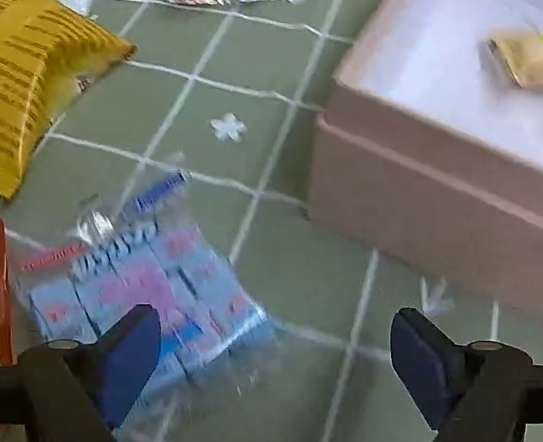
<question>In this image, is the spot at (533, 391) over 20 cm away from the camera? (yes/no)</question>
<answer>No.</answer>
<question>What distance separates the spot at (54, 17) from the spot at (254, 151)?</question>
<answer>About 10.9 cm.</answer>
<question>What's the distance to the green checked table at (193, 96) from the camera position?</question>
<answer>About 24.0 cm.</answer>
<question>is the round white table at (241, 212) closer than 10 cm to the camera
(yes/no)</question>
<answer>The camera can't see the round white table from here.</answer>
